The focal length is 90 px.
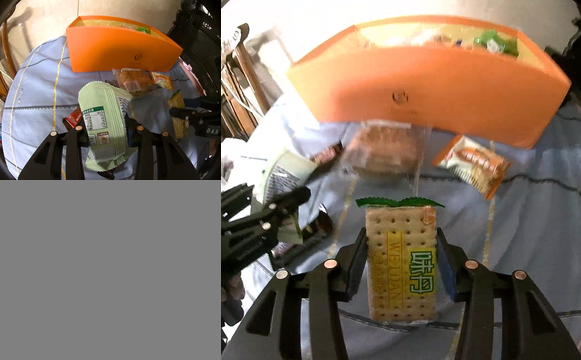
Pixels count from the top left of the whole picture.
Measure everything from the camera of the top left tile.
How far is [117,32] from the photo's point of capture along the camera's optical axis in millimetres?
127

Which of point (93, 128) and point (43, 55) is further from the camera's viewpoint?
point (43, 55)

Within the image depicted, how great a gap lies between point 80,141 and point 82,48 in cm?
15.4

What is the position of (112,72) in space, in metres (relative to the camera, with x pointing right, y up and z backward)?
(0.009, 0.048, -0.214)

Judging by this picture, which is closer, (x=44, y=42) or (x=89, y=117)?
(x=89, y=117)

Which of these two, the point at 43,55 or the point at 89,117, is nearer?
the point at 89,117

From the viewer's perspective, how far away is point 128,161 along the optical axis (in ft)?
0.352

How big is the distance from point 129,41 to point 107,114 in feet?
0.482

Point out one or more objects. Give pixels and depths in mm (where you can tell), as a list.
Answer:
- dark bar wrapper (105, 173)
- open orange box (121, 48): 161 mm
- red-brown bar (73, 119): 128 mm
- light blue cloth (34, 86)
- pale green snack packet (103, 110): 78 mm

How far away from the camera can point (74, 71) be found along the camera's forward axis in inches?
7.61

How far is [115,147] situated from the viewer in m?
0.068

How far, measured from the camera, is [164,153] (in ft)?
0.142

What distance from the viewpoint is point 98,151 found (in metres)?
0.065

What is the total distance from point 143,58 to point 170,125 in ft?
0.598

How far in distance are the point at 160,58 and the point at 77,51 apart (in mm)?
216

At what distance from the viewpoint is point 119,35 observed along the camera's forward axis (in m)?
0.133

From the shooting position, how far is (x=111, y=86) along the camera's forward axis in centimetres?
9.5

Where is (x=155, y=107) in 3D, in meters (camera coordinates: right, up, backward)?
(0.107, -0.038, -0.174)
